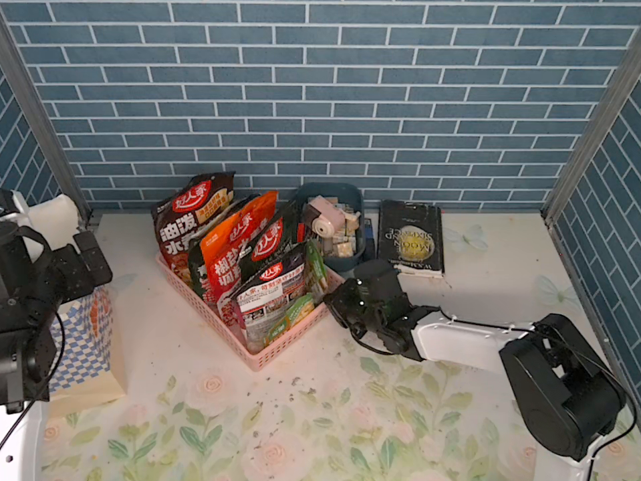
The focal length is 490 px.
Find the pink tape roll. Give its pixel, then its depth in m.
(330, 221), 1.113 m
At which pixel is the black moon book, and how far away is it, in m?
(410, 233), 1.171 m
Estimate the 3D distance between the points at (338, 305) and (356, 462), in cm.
27.4
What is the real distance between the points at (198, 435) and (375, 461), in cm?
31.6
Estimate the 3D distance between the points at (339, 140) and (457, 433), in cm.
65.4
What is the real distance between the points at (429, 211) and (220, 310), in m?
0.584
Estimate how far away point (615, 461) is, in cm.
85.9
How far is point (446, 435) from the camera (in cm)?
88.6
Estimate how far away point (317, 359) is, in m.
0.982
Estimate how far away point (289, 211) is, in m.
0.893
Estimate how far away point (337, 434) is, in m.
0.883
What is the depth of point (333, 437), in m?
0.880
